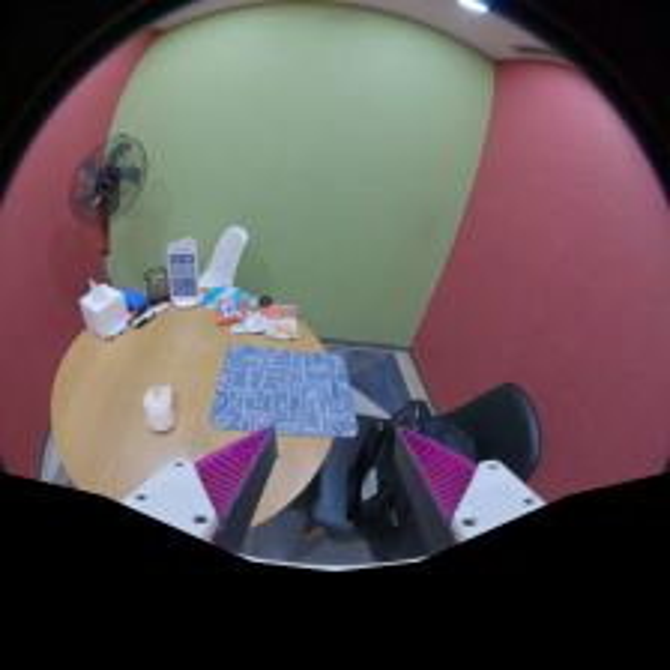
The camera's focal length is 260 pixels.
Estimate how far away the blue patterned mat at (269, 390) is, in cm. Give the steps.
Physical span ≈ 29.3 cm
Edge pixels: (219, 385), (350, 399)
Span in the image = sqrt((350 - 219)^2 + (399 - 385)^2) = 132 px
Distance from the camera = focal length * physical span / span in the image = 260 * 29.3 / 132 = 57.7 cm
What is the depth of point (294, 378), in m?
0.593
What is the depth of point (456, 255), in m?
1.511
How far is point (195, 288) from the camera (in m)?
0.705
